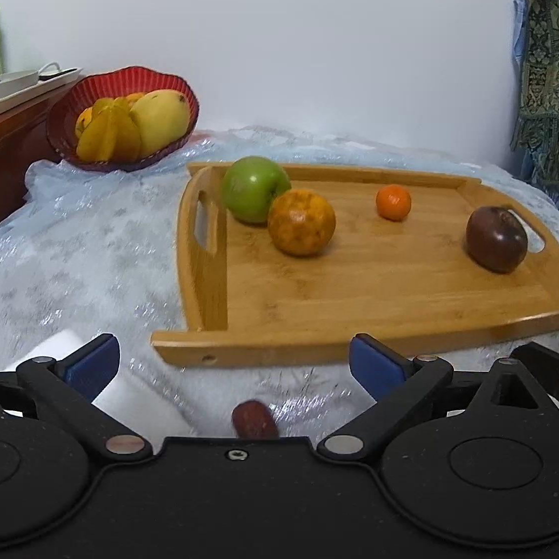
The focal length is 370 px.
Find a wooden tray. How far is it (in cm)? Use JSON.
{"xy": [403, 284], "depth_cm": 26.9}
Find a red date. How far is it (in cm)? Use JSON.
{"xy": [253, 421], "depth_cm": 17.3}
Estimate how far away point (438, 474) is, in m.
0.047
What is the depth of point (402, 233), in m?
0.328
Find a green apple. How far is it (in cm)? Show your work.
Position in the image: (253, 182)
Opposite edges: (233, 214), (271, 161)
Size in the image = √((271 - 233)² + (214 - 161)²) = 65 px
True size ≈ 5.6 cm
Distance = focal length · true size / size in the image = 370 · 5.6 / 65 = 31.9 cm
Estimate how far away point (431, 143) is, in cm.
70.2
